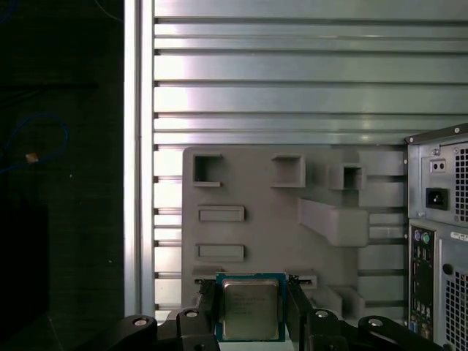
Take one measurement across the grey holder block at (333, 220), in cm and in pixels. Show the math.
Real size: about 2.8 cm
Edge pixels: (329, 242), (336, 206)
Size in pixels = sqrt((336 - 329)^2 + (242 - 206)^2) = 37 px
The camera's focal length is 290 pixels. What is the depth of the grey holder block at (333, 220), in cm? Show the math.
Depth = focal length * real size / size in pixels = 290 * 2.8 / 37 = 21.9 cm
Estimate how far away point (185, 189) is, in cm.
35.4
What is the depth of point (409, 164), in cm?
35.7
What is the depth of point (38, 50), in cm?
120.1
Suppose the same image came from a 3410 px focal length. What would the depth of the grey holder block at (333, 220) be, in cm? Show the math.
Depth = focal length * real size / size in pixels = 3410 * 2.8 / 37 = 258.1 cm
